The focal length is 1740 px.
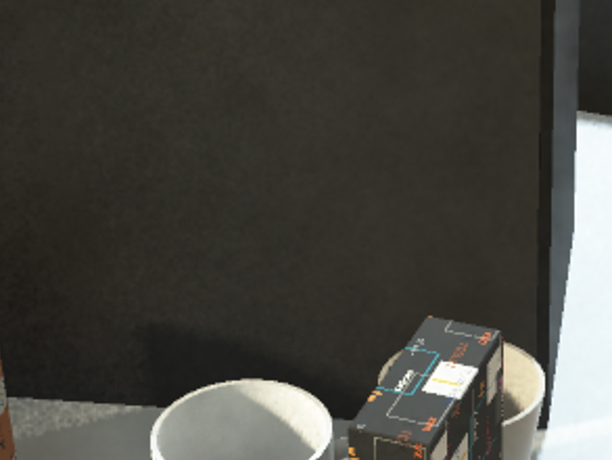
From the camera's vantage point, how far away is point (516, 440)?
2.992ft

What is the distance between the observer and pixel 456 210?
96.5cm

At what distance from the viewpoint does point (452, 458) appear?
76.7cm

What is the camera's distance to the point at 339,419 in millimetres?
1053

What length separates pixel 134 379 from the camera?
3.506 ft

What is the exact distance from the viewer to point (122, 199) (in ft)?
3.300

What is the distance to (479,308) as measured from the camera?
3.263 feet

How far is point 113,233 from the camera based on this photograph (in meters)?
1.018

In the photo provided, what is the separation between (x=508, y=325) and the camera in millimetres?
996
